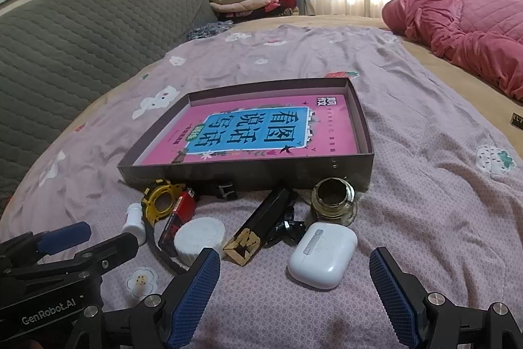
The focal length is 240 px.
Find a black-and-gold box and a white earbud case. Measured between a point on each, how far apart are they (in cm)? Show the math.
Black-and-gold box: at (258, 228), depth ≈ 19.6 cm
White earbud case: at (322, 259), depth ≈ 17.0 cm
Gap in the image plane ≈ 5.4 cm
Depth gap = 19.6 - 17.0 = 2.6 cm
Distance = sqrt(gap in the image plane^2 + depth gap^2) = sqrt(5.4^2 + 2.6^2) = 6.0 cm
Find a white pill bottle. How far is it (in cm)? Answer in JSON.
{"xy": [135, 222], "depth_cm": 19.4}
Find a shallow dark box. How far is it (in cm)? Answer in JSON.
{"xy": [262, 176], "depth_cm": 22.8}
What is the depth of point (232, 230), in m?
0.216
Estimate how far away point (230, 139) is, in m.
0.305
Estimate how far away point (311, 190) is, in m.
0.236
